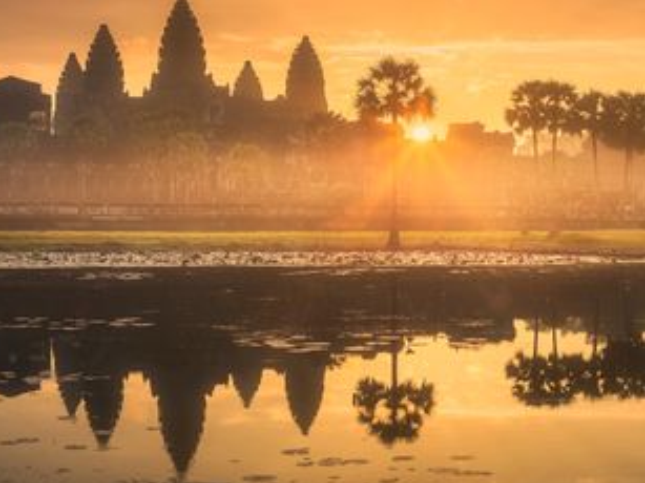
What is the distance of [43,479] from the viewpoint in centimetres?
1532

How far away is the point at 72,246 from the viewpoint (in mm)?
71917

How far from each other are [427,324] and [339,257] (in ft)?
108

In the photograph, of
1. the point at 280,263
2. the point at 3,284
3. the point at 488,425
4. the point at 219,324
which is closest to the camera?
the point at 488,425

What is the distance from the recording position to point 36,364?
2472cm

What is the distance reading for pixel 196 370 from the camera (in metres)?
23.9

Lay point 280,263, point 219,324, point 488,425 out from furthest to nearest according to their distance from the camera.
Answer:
point 280,263 > point 219,324 > point 488,425

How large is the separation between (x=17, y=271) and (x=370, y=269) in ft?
42.9

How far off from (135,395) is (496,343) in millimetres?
9667

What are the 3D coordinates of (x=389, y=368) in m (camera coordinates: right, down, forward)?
(1.15, 2.17, 24.53)

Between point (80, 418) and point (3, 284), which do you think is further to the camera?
point (3, 284)

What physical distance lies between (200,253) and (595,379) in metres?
44.2

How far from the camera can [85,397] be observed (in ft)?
68.6

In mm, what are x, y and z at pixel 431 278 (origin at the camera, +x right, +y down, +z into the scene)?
(3702, 1246, 48759)

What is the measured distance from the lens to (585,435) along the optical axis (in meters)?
17.9

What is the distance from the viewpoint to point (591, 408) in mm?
20262

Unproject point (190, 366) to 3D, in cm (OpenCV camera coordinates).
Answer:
(-224, 211, 2437)

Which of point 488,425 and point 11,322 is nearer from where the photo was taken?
point 488,425

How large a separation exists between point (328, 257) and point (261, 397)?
43842 millimetres

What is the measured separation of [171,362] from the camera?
24922 millimetres

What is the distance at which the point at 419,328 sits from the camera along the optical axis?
31493 millimetres

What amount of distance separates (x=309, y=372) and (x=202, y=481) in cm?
873

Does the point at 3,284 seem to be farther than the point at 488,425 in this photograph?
Yes
